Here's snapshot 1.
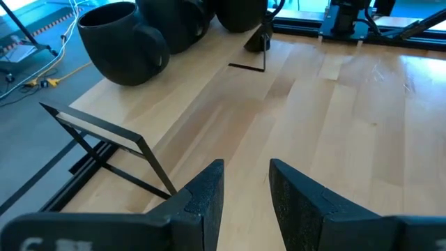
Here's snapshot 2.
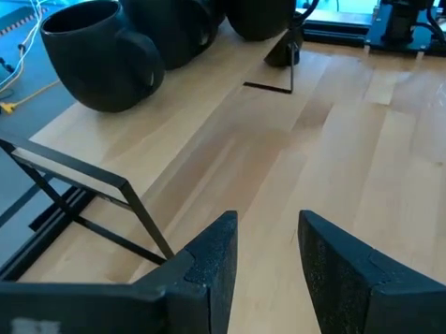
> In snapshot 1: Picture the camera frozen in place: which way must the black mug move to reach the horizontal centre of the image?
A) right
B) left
A
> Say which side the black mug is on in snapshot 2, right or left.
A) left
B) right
A
